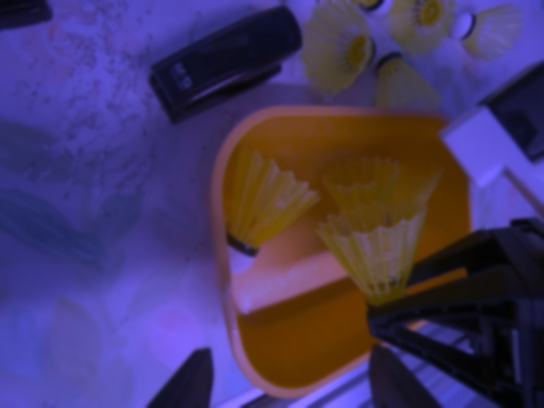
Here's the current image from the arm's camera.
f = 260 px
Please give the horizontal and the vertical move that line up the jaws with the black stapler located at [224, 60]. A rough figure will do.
2 inches to the left, 4 inches up
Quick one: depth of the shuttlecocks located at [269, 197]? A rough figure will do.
6 inches
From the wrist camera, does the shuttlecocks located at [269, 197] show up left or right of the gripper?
left
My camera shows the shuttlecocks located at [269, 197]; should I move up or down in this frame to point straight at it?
up
